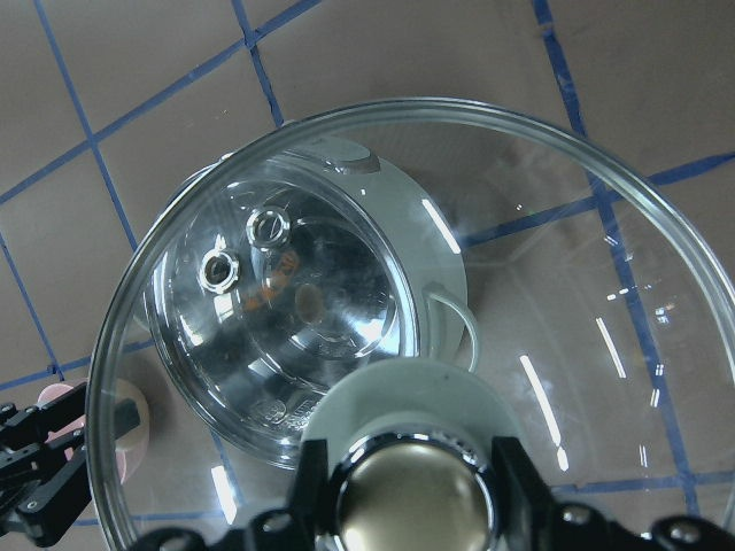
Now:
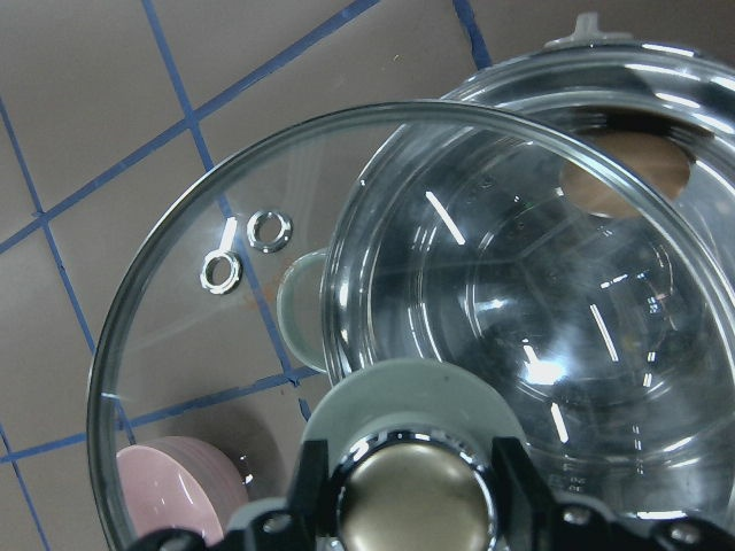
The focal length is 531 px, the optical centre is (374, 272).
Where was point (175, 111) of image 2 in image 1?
[79, 134]
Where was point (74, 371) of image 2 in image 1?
[20, 327]
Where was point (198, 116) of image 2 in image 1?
[96, 139]
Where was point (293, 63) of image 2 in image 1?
[159, 107]
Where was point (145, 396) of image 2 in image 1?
[73, 347]
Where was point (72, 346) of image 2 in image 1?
[18, 308]
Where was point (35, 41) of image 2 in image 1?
out of view
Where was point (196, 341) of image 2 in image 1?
[106, 307]
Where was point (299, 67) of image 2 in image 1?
[163, 110]
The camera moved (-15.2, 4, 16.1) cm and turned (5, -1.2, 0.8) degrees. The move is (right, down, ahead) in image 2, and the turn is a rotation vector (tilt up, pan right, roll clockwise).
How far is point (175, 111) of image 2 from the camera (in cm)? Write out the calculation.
In image 1: (79, 134)
Lens distortion: small
With the camera's turn undone = (79, 134) rotated by (-5, 1.2, -0.8) degrees = (97, 188)
Parallax in x = 97 - 175 = -78 px
Pixels from centre = 97 - 374 = -277 px
Depth = (focal length × move right - pixels from centre × move ahead) / parallax = (531 × (-15.2) - (-277) × 16.1) / (-78) = (-8071.2 - (-4459.7)) / (-78) = -3611.5 / (-78) = 46.3 cm
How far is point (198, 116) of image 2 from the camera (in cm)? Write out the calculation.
In image 1: (96, 139)
Lens distortion: small
With the camera's turn undone = (96, 139) rotated by (-5, 1.2, -0.8) degrees = (113, 192)
Parallax in x = 113 - 198 = -85 px
Pixels from centre = 113 - 374 = -261 px
Depth = (focal length × move right - pixels from centre × move ahead) / parallax = (531 × (-15.2) - (-261) × 16.1) / (-85) = (-8071.2 - (-4202.1)) / (-85) = -3869.1 / (-85) = 45.5 cm
